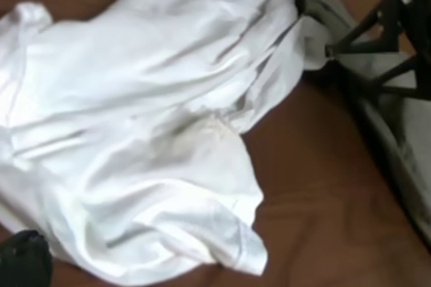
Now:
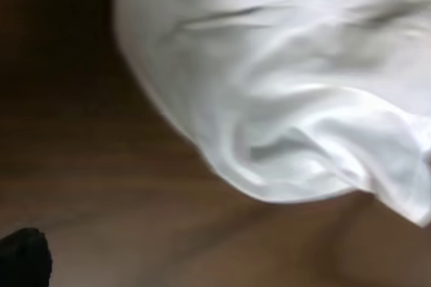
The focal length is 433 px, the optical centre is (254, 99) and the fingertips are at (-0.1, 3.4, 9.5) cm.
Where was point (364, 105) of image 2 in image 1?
[187, 194]
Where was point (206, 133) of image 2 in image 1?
[63, 231]
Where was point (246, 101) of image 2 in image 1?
[91, 205]
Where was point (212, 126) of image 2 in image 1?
[67, 226]
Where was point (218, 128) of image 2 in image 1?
[72, 227]
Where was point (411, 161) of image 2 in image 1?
[237, 227]
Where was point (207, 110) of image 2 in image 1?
[60, 214]
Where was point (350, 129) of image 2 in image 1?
[183, 215]
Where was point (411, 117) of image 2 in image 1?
[226, 198]
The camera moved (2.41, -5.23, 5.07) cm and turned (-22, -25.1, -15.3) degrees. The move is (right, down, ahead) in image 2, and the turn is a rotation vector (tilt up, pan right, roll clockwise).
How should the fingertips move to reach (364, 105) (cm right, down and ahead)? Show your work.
In image 1: (187, 194)
Lens distortion: small
Corrected for the turn = (187, 194) rotated by (22, 25.1, 15.3) degrees = (380, 30)
Disparity in y = 30 - 105 = -75 px
Pixels from centre = 30 - 99 = -69 px
Depth = (focal length × move down - pixels from centre × move ahead) / disparity = (433 × (-5.23) - (-69) × 5.07) / (-75) = (-2264.59 - (-349.83)) / (-75) = -1914.76 / (-75) = 25.5 cm
Right of the camera = (x - centre x) × depth / focal length = (364 - 254) × 25.5 / 433 = 6.5 cm
Down from the camera = (y - centre y) × depth / focal length = (105 - 99) × 25.5 / 433 = 0.4 cm
From the fingertips = (right, down, depth) - fingertips = (6.5, 0.4, 25.5) - (-0.1, 3.4, 9.5) = (6.6, -3.0, 16.0) cm
Is that point where the fingertips would close? no
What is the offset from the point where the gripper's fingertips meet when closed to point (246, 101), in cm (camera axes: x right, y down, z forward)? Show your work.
In image 1: (91, 205)
Lens distortion: small
Corrected for the turn = (91, 205) rotated by (22, 25.1, 15.3) degrees = (290, 15)
Disparity in y = 15 - 101 = -86 px
Pixels from centre = 15 - 99 = -84 px
Depth = (focal length × move down - pixels from centre × move ahead) / disparity = (433 × (-5.23) - (-84) × 5.07) / (-86) = (-2264.59 - (-425.88)) / (-86) = -1838.71 / (-86) = 21.4 cm
Right of the camera = (x - centre x) × depth / focal length = (246 - 254) × 21.4 / 433 = -0.4 cm
Down from the camera = (y - centre y) × depth / focal length = (101 - 99) × 21.4 / 433 = 0.1 cm
From the fingertips = (right, down, depth) - fingertips = (-0.4, 0.1, 21.4) - (-0.1, 3.4, 9.5) = (-0.3, -3.3, 11.9) cm
Is that point where the fingertips would close? no
